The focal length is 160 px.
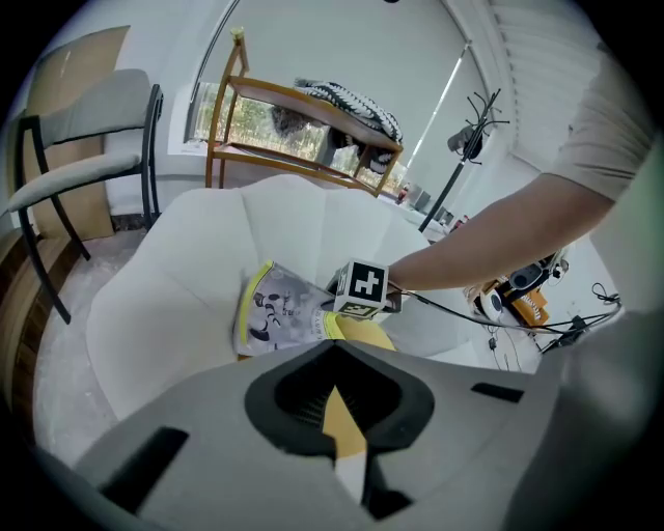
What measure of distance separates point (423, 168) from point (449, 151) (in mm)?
485

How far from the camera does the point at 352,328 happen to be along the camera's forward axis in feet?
1.387

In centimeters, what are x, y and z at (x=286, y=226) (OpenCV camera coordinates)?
(-10.8, -10.2, 37.0)

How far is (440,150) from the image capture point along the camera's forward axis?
1277mm

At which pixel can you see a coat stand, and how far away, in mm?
[447,188], 995 mm

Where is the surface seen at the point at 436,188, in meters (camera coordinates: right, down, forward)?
(1.379, -1.050, 1.698)

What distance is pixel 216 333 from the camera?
0.630ft

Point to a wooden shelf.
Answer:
(301, 102)

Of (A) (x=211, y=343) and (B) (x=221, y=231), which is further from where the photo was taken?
(B) (x=221, y=231)

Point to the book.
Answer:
(279,311)

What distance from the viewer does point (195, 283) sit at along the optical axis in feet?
0.596

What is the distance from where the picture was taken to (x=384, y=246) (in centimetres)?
50.7

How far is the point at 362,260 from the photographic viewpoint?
0.257 metres

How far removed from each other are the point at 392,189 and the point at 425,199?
762mm

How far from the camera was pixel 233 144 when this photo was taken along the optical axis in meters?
0.496

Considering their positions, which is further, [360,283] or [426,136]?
[426,136]

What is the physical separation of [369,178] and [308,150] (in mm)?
695

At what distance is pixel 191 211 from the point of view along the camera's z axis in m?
0.211

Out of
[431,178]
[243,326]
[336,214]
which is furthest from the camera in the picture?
[431,178]

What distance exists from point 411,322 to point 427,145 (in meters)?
1.729
